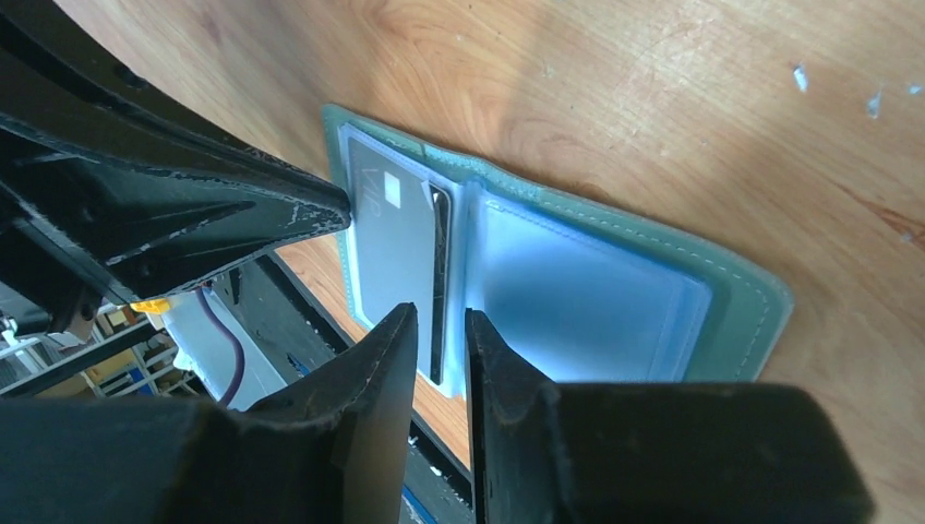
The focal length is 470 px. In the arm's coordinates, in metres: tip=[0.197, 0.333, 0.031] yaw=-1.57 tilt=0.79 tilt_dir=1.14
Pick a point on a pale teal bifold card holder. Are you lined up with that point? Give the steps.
Pale teal bifold card holder: pixel (617, 299)
Spot straight below the gripper: (457, 304)
Offset right in the picture ~ 0.051 m
Offset up in the picture ~ 0.027 m
Picture right, in the arm's axes = (cos(yaw), sin(yaw)) = (cos(-1.57), sin(-1.57)) = (0.001, -1.000)
Picture up, in the arm's axes = (-sin(yaw), cos(yaw)) = (1.000, 0.001)
Move = offset right * picture right + offset up * picture up = 0.051 * (0.001, -1.000) + 0.027 * (1.000, 0.001) = (0.027, -0.051) m
New position = tip + move = (0.197, 0.333) + (0.027, -0.051) = (0.224, 0.282) m
Length of the move = sqrt(0.027**2 + (-0.051)**2) = 0.058 m
Lined up (within 0.02 m)? 0.058 >= 0.02, so no
